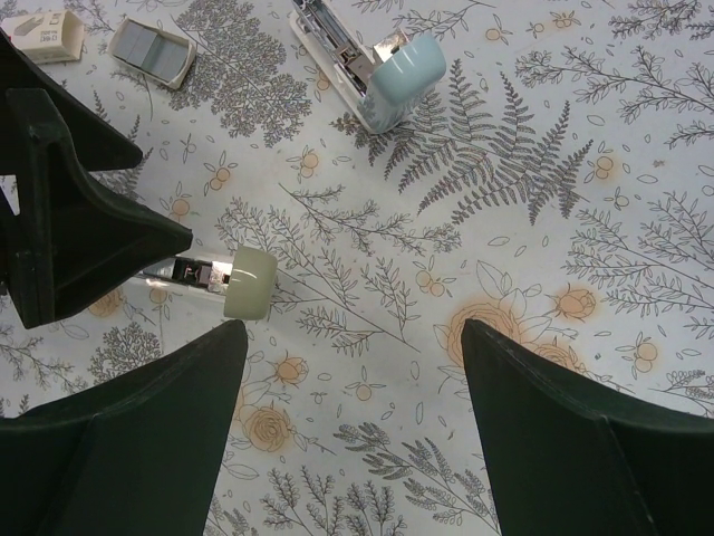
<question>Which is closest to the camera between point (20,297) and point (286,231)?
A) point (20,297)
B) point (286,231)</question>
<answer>A</answer>
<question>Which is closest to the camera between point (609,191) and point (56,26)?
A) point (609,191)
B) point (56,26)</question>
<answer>A</answer>
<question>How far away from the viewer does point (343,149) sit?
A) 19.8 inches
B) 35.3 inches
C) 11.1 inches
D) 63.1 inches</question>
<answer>C</answer>
